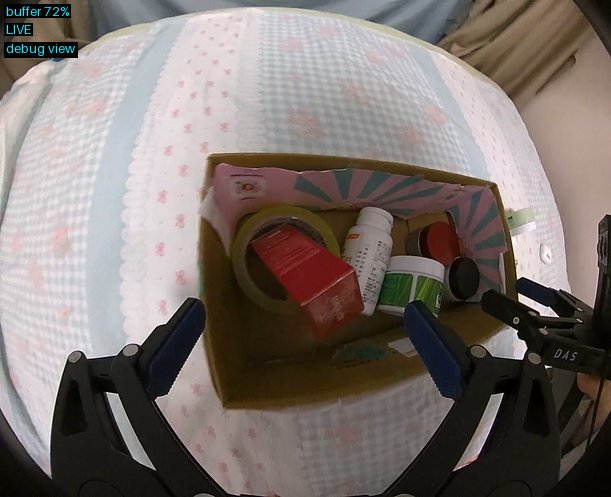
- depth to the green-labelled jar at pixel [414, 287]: 20.4 centimetres
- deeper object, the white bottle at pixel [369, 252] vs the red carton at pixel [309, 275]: The white bottle
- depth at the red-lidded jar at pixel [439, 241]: 24.7 centimetres
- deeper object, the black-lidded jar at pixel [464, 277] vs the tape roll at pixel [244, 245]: The black-lidded jar
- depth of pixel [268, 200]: 20.9 centimetres
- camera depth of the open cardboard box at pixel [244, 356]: 19.6 centimetres
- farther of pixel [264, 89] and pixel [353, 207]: Pixel [264, 89]
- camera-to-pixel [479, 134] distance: 36.8 centimetres
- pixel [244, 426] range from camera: 18.9 centimetres
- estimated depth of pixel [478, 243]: 25.5 centimetres
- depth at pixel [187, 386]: 18.8 centimetres
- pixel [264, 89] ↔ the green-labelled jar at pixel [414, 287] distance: 31.8 centimetres
